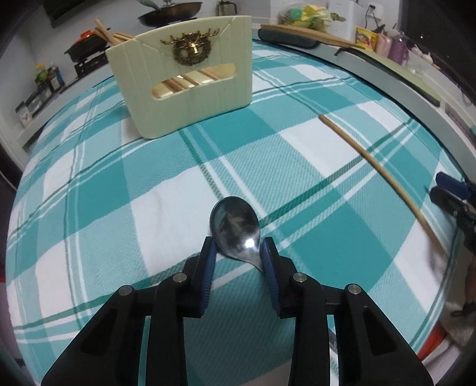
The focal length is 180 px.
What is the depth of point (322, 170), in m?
0.16
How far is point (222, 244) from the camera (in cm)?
11.1
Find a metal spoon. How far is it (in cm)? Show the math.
Position in the image: (233, 220)
Opposite edges: (232, 196), (237, 259)
Size in the image = sqrt((237 - 232)^2 + (259 - 196)^2) = 63 px
True size ≈ 4.1 cm
Depth = focal length * true size / size in the image = 180 * 4.1 / 63 = 11.7 cm
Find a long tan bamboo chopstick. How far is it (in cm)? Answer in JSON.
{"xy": [324, 119], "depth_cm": 20.0}
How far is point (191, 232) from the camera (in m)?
0.13
